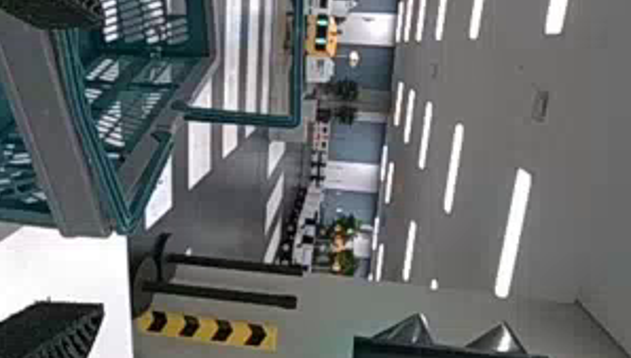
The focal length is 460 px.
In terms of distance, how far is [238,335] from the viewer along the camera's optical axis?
2.51m

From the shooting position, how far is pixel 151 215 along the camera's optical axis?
8.533ft

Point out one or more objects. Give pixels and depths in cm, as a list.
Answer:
- crate (56, 113): 23.9 cm

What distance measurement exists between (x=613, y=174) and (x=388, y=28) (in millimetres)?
9212

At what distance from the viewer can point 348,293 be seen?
9.977 ft

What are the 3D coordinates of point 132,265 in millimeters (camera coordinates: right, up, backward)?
(-989, -468, -2411)

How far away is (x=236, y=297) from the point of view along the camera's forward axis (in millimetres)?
2454

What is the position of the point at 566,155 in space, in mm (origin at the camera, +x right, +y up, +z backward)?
(1808, 173, -3469)

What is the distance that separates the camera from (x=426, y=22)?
9.79 m

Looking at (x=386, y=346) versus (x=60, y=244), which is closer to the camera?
(x=60, y=244)

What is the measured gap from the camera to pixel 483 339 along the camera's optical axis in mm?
1926

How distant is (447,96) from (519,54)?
2848 millimetres

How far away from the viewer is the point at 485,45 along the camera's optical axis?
5.61 metres

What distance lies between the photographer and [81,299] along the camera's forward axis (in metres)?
0.54

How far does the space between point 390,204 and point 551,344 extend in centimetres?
844.3

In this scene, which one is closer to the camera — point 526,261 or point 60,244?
point 60,244

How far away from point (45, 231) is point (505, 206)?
463.7 cm

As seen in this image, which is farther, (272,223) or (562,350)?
(272,223)
